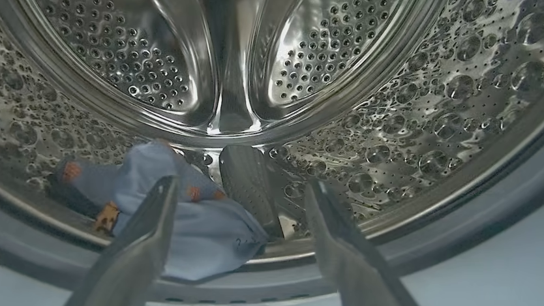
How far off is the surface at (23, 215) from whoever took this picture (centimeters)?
17.6 centimetres
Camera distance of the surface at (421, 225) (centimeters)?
18.8 centimetres
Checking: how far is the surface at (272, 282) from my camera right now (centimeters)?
20.5 centimetres
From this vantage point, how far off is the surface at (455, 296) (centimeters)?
16.2 centimetres
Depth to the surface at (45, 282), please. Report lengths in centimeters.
17.4 centimetres
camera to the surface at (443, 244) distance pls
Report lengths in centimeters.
17.6 centimetres
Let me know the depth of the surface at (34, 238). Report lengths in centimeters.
17.7 centimetres
